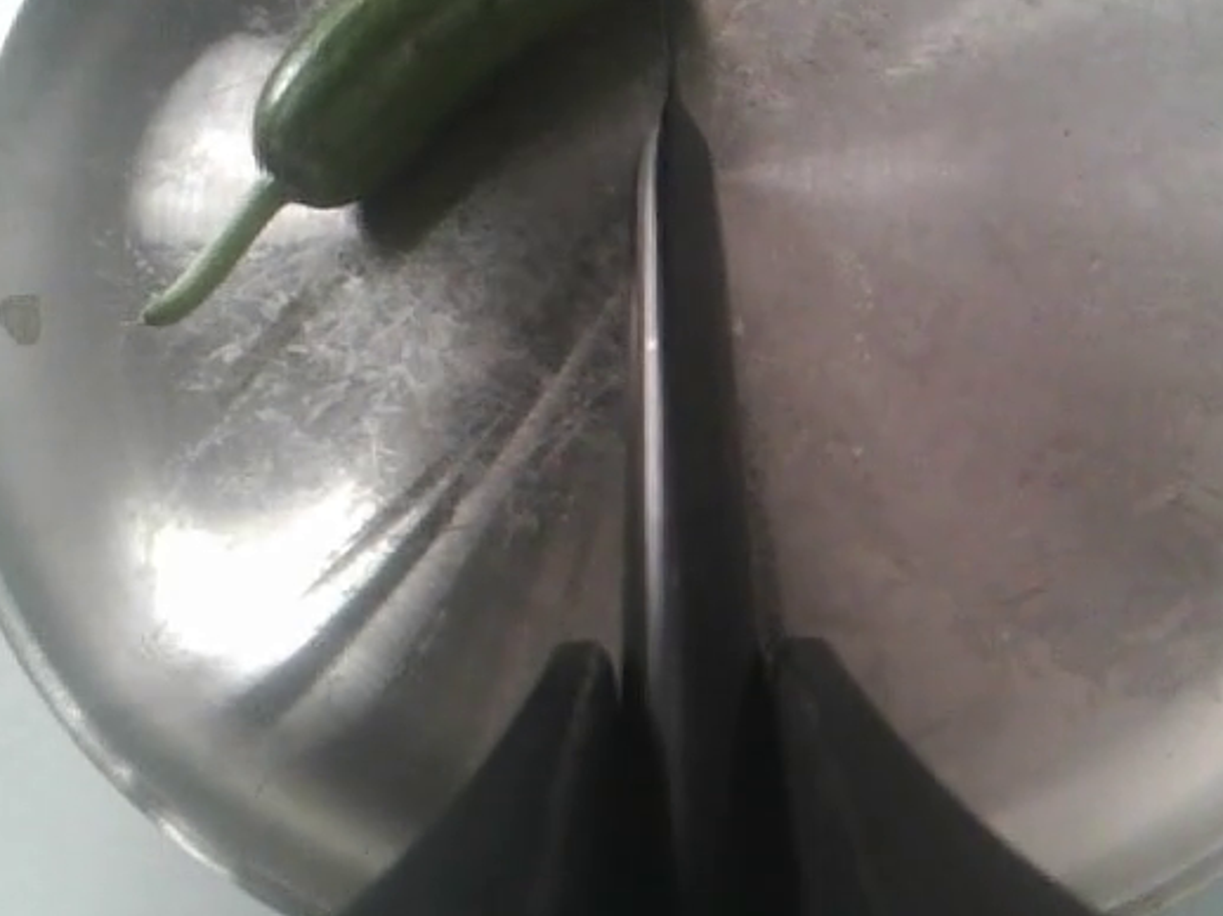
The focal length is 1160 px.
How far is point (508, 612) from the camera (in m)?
0.17
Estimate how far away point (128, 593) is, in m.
0.18
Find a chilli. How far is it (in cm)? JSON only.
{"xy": [426, 55], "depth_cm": 18.1}
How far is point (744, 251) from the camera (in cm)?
19.0
